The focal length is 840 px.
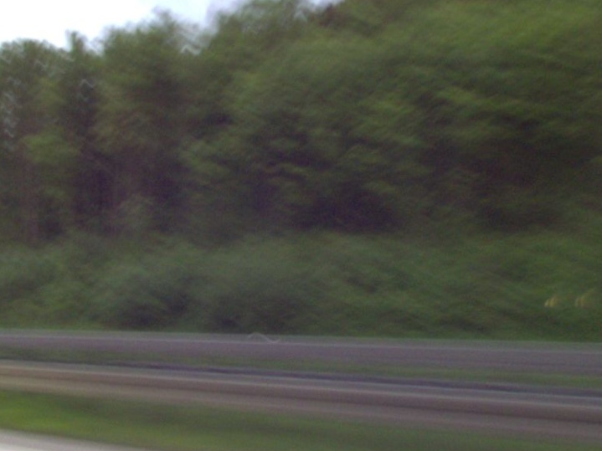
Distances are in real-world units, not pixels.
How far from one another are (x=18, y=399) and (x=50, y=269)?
44.9 meters

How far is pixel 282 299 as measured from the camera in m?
38.2

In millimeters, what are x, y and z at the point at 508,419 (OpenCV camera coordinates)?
(1649, 1527, 6903)

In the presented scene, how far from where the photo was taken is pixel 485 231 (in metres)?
38.3

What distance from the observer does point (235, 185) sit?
47326mm

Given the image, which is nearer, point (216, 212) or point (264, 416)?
point (264, 416)

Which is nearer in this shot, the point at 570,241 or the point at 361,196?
the point at 570,241

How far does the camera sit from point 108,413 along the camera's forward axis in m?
9.93

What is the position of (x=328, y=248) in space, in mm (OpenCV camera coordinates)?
(1261, 1125, 41715)

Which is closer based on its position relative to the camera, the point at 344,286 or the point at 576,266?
the point at 576,266

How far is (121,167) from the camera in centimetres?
6642

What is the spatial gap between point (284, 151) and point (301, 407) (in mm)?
39195

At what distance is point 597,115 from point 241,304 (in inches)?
670

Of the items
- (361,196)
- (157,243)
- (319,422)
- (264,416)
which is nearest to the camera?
(319,422)

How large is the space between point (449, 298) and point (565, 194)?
8.29m

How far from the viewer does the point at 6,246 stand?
205 ft

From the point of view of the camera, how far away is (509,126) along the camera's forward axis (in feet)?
128

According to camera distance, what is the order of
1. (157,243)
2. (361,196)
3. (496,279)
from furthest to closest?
(157,243) > (361,196) > (496,279)

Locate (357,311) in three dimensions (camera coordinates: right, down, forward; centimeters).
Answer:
(239, 370, 3715)

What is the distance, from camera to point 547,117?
122ft

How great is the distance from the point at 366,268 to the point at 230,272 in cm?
631

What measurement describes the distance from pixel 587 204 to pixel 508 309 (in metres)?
7.09

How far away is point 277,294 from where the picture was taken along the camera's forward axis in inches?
1493
